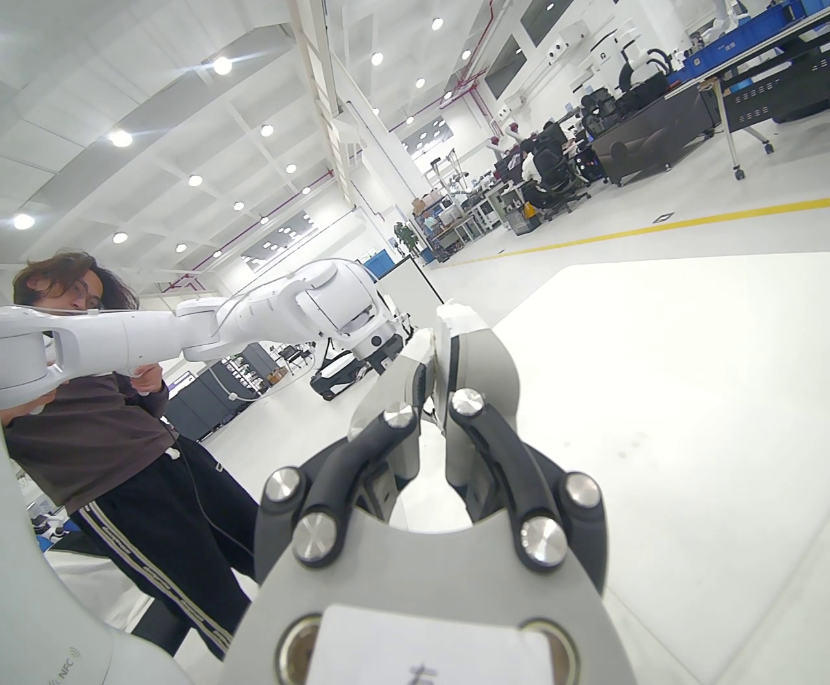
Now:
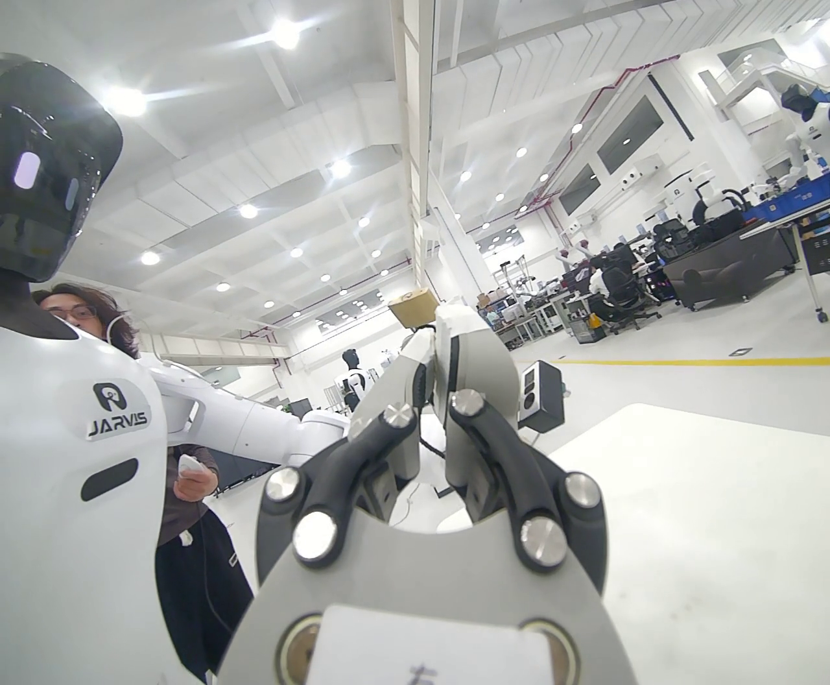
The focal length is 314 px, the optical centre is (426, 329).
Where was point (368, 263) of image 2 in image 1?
[285, 181]
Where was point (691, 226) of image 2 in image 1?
[618, 94]
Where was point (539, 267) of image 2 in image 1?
[472, 162]
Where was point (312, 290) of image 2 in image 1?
[227, 223]
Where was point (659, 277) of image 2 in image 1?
[588, 156]
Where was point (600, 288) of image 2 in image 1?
[533, 173]
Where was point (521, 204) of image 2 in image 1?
[445, 89]
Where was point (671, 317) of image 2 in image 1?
[600, 195]
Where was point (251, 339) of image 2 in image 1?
[173, 291]
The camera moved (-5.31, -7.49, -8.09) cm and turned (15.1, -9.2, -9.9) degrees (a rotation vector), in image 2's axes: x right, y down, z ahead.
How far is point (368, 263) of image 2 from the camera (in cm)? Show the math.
Match in image 1: (285, 181)
Lens distortion: small
With the camera's turn undone = (285, 181) rotated by (-15.1, 9.2, 9.9) degrees = (368, 263)
Disparity in x = 368 − 368 = 0 px, too small to triangulate
Estimated depth ≈ 726.1 cm
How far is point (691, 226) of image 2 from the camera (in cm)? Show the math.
Match in image 1: (618, 94)
Lens distortion: too large to triangulate
Estimated depth ≈ 373.6 cm
